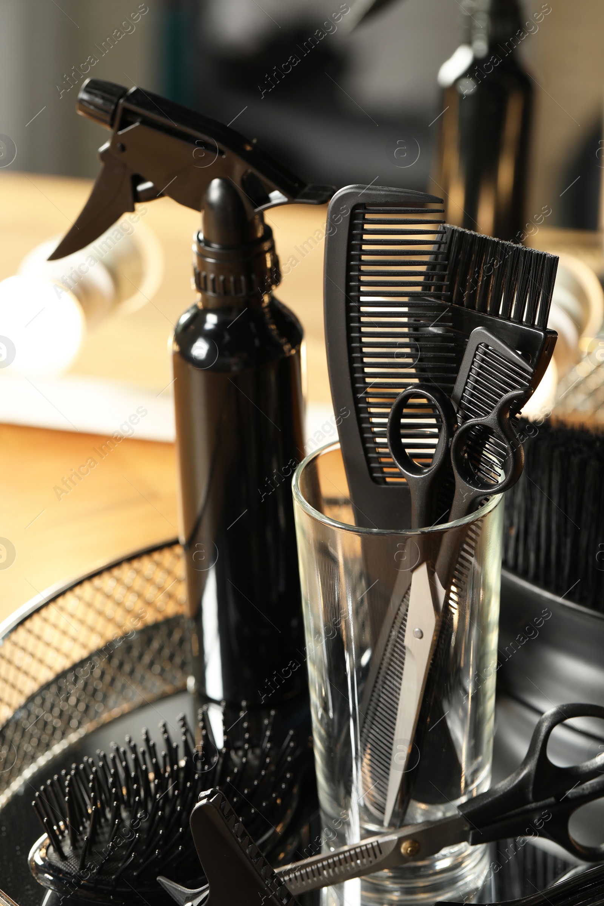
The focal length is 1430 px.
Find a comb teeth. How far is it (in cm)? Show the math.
Pixel: (398, 325)
Endpoints: (396, 480), (398, 208)
Size in pixels = sqrt((398 - 396)**2 + (480 - 208)**2) = 272 px
Physical size ~ 9.5 cm
Depth = focal length * physical size / size in pixels = 1430 * 9.5 / 272 = 49.9 cm
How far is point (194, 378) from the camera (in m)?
0.560
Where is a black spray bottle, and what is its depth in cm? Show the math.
Pixel: (224, 388)
Endpoints: (178, 107), (269, 705)
Size in pixels = sqrt((269 - 178)**2 + (705 - 107)**2) = 605 px
Physical size ~ 24.0 cm
Depth = focal length * physical size / size in pixels = 1430 * 24.0 / 605 = 56.7 cm
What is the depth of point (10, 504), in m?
0.834
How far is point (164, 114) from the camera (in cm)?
53.4
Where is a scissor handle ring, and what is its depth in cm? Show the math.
Pixel: (502, 434)
Endpoints: (473, 494), (514, 390)
Size in pixels = sqrt((514 - 473)**2 + (494 - 390)**2) = 112 px
Physical size ~ 3.5 cm
Depth = focal length * physical size / size in pixels = 1430 * 3.5 / 112 = 44.7 cm
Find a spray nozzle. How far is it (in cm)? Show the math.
Pixel: (179, 168)
Endpoints: (100, 150), (326, 201)
Size in pixels = sqrt((326 - 100)**2 + (201 - 150)**2) = 232 px
Physical size ~ 8.7 cm
Depth = focal length * physical size / size in pixels = 1430 * 8.7 / 232 = 53.6 cm
